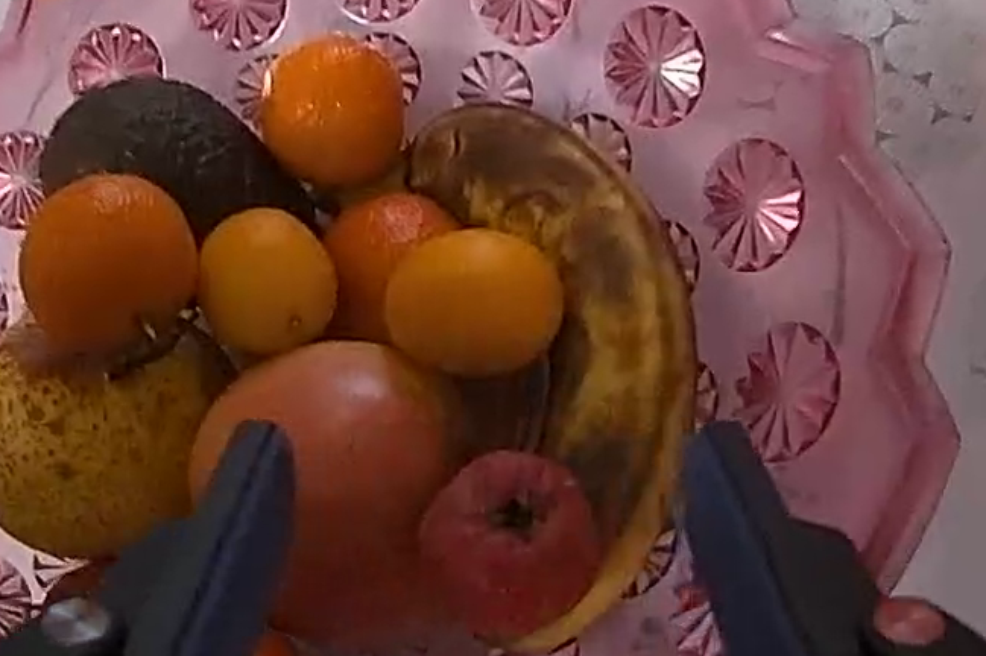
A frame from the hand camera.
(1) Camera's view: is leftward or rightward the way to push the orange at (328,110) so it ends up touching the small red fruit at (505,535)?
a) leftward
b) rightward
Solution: b) rightward
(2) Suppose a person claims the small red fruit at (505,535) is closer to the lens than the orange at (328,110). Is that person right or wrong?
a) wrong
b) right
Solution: b) right
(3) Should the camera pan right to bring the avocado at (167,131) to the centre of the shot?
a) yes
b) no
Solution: b) no
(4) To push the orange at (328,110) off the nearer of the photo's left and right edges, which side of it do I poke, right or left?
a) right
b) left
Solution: a) right
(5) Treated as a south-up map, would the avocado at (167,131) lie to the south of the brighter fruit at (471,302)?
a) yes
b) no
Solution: a) yes
